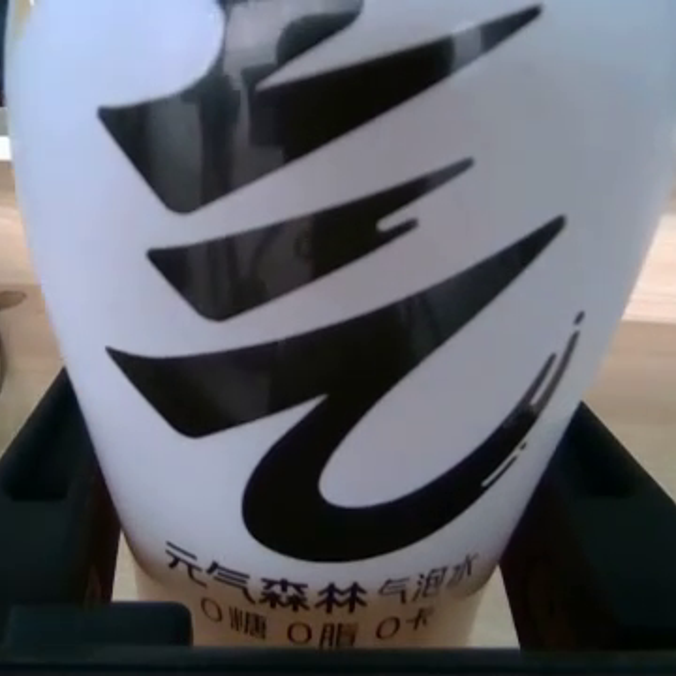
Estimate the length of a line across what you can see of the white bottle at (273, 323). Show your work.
Actual span ≈ 6.1 cm
Opposite edges: (53, 323), (614, 323)
Span in the image = 614 - 53 = 561 px
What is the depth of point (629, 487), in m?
0.08
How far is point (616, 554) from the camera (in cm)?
7.1
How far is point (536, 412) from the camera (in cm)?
6.8
